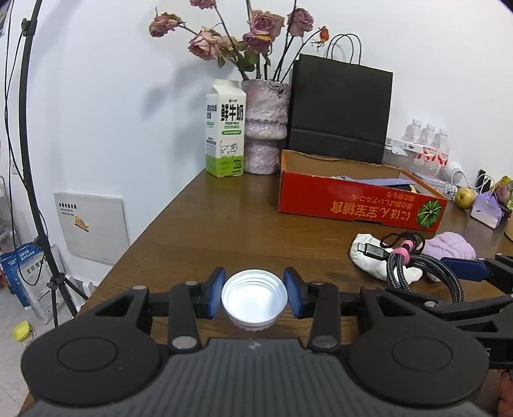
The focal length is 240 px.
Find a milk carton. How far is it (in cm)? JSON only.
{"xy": [225, 97], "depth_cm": 48.1}
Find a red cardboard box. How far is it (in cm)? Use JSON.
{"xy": [308, 191], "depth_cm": 37.0}
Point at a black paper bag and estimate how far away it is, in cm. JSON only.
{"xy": [339, 110], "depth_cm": 52.5}
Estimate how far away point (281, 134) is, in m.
0.558
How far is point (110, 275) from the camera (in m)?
0.215
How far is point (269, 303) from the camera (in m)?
0.130
